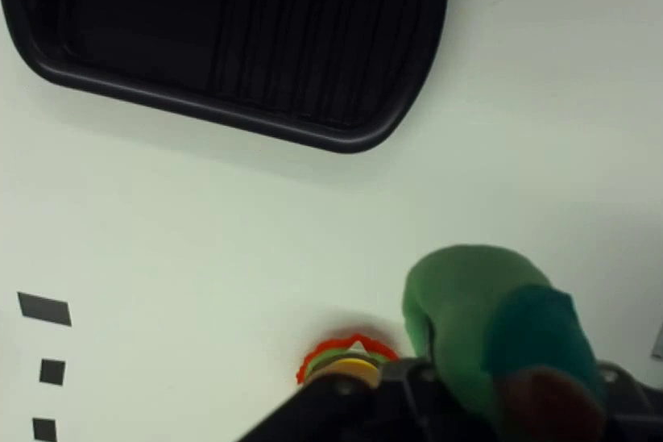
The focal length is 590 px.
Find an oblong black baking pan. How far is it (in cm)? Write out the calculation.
Pixel: (290, 61)
Edge pixels: (31, 67), (430, 67)
Size in the image = 430 − 31 = 399 px
True size ≈ 24.1 cm
Depth = focal length × true size / size in the image = 590 × 24.1 / 399 = 35.6 cm
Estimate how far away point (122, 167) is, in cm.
39.2
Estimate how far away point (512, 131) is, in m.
0.370
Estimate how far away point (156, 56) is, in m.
0.372
